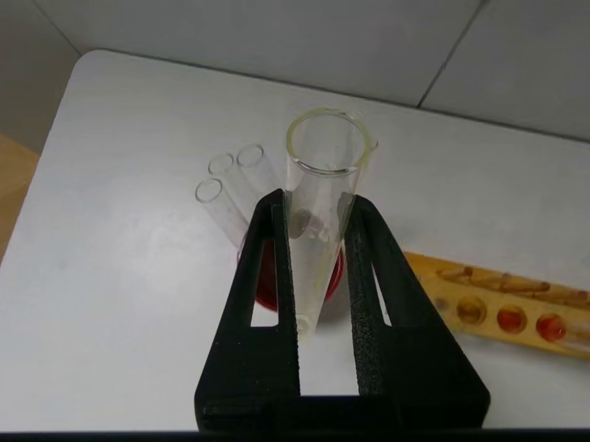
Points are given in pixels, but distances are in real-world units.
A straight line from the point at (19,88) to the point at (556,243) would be seventy-eight centimetres long.
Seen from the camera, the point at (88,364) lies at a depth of thirty-eight centimetres.
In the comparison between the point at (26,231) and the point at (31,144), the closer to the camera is the point at (26,231).
